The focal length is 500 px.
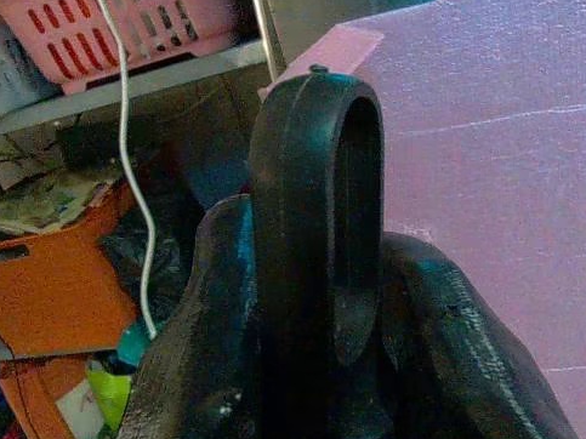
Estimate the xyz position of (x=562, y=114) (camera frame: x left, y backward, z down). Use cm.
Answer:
(-13.3, -24.0, -5.2)

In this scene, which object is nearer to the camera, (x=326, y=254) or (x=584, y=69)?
(x=326, y=254)

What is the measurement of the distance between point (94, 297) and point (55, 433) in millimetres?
337

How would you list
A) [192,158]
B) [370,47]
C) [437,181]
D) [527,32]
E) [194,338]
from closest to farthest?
[194,338], [370,47], [527,32], [437,181], [192,158]

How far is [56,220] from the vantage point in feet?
2.300

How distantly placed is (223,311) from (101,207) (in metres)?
0.639

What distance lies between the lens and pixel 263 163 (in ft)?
0.204

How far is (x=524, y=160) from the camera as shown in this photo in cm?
25.3

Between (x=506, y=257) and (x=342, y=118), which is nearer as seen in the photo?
(x=342, y=118)

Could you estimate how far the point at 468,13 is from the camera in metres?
0.229

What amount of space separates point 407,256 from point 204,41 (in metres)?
0.474

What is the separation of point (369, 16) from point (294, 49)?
0.042 meters

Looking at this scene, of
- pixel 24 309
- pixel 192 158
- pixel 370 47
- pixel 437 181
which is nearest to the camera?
pixel 370 47

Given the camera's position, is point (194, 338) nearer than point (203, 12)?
Yes

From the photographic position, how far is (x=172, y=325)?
0.206ft

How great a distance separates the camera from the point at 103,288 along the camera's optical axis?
0.651 metres

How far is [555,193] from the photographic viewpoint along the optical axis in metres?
0.258

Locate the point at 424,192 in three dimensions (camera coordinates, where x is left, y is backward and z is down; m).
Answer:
(-0.073, -0.271, -0.015)

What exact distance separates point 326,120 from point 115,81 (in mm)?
525

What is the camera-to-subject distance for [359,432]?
0.214ft

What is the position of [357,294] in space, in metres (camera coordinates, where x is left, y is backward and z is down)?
(-0.010, -0.073, 0.011)

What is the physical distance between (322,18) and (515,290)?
189 mm

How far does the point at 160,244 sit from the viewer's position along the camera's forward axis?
2.058ft
